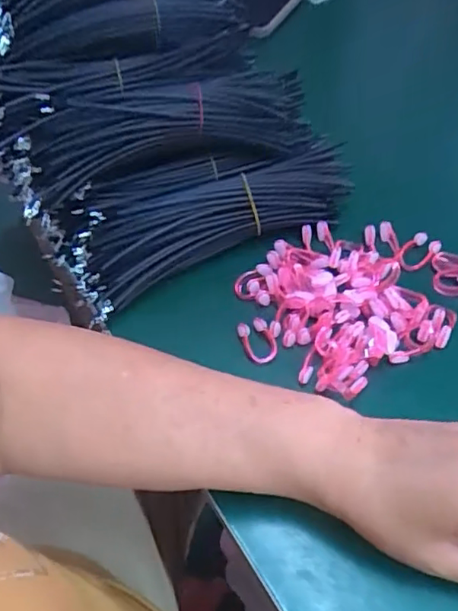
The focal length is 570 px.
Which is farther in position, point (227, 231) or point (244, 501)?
point (227, 231)

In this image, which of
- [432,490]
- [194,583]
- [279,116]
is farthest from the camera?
[194,583]

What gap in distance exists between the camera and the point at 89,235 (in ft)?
1.43

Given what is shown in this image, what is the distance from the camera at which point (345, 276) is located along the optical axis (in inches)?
16.89

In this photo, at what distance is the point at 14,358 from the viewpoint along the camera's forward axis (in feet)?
1.02

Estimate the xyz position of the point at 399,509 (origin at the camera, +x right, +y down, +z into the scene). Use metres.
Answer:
(0.086, 0.103, 0.283)

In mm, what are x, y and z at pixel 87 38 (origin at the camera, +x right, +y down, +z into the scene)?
(-115, -215, 480)

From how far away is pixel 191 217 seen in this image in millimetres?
439

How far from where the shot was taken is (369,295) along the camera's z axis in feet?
1.38

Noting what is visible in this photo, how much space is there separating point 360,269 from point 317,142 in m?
0.12

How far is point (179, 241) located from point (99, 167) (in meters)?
0.08

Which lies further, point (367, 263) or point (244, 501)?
point (367, 263)

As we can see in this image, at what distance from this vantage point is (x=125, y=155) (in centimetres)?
43.5

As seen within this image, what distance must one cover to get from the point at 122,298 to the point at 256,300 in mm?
102

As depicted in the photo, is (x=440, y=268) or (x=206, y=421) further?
(x=440, y=268)

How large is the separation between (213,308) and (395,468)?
0.694 feet

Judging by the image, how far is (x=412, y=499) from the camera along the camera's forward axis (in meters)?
0.28

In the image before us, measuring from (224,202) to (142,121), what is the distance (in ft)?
0.28

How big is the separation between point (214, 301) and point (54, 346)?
6.42 inches

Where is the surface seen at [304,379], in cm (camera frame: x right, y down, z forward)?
(5.2, 5.1, 39.2)

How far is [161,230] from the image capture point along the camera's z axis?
1.416ft

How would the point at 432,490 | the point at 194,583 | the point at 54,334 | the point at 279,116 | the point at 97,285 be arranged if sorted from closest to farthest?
the point at 432,490 → the point at 54,334 → the point at 97,285 → the point at 279,116 → the point at 194,583

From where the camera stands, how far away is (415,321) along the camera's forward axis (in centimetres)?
41.4
